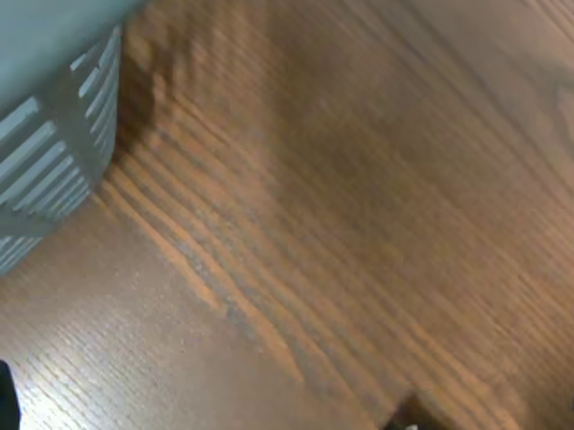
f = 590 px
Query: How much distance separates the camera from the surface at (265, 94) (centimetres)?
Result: 35.5
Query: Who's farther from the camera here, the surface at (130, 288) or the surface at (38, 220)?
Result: surface at (130, 288)
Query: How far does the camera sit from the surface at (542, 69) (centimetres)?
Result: 38.8
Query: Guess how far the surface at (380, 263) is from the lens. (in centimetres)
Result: 35.3
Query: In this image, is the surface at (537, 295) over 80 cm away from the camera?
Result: no
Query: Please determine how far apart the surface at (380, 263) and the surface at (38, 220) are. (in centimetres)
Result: 19.5
